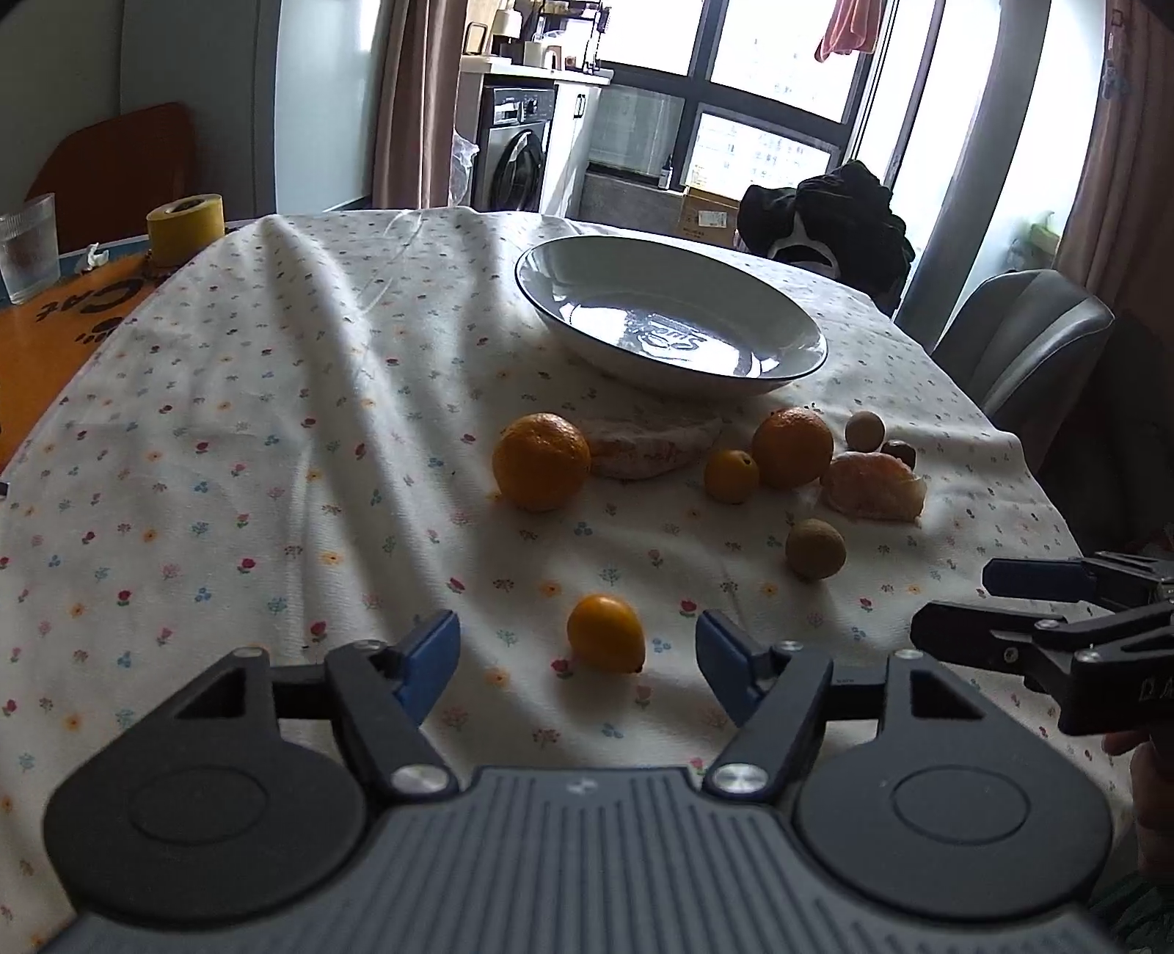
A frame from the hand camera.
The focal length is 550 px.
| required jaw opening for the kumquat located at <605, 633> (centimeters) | 2.5 |
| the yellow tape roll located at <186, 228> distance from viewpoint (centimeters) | 35.0 |
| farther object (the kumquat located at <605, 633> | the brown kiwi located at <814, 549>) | brown kiwi |
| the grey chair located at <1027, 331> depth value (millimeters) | 836 |
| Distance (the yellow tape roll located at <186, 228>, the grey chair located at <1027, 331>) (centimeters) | 140.2 |
